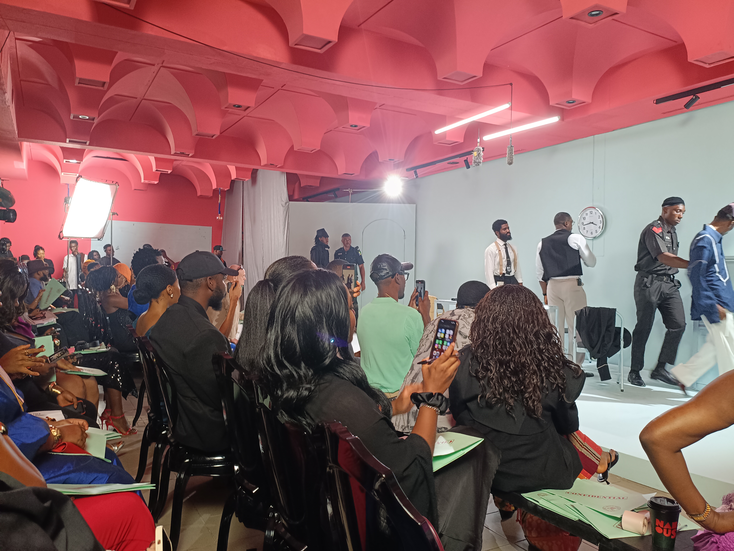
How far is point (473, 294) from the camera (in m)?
2.680
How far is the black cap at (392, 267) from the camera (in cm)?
300.0
